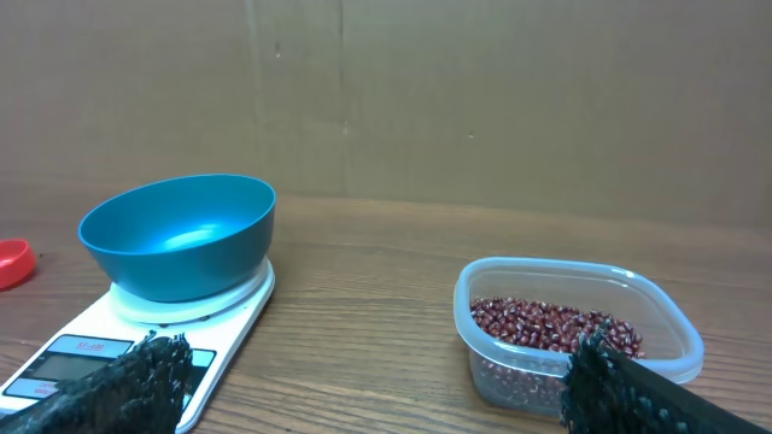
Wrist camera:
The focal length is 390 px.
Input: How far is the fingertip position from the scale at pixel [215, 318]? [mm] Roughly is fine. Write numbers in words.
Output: two hundred ninety-one millimetres
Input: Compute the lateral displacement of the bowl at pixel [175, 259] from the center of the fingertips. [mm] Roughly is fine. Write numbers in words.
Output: left by one hundred sixty-one millimetres
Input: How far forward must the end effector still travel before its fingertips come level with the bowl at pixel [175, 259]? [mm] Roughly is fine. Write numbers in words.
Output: one hundred eighty-six millimetres
